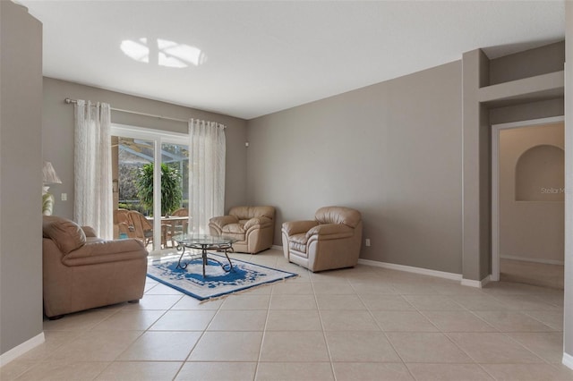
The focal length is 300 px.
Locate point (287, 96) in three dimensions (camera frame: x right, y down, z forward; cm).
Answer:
(2, -171, 551)

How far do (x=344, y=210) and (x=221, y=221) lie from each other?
2.57m

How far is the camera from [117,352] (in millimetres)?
2223

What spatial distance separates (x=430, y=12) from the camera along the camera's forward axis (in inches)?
116

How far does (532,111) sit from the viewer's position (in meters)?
3.74

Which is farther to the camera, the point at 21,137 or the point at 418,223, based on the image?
the point at 418,223

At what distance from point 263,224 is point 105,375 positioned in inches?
163

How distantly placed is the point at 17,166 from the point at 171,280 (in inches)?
91.1

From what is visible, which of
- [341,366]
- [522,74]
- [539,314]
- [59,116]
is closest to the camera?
[341,366]

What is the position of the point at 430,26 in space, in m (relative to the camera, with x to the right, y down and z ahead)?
(1.50, -1.72, 3.19)

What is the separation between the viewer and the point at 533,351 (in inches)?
88.4

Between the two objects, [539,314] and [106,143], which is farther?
[106,143]

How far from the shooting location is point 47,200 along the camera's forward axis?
3779mm

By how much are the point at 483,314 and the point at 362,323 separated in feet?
4.04

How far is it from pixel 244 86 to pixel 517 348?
15.2 ft

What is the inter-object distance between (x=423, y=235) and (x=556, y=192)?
3.04m

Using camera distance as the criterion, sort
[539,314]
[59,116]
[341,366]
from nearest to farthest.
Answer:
[341,366] → [539,314] → [59,116]

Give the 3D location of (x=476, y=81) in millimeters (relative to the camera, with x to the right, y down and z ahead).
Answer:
(2348, -1343, 3764)

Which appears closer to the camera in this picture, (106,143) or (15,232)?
(15,232)

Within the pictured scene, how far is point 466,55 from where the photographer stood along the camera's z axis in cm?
382

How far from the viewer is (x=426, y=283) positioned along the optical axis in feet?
12.9

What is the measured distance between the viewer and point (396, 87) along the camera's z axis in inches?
185

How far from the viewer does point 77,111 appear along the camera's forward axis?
475 cm
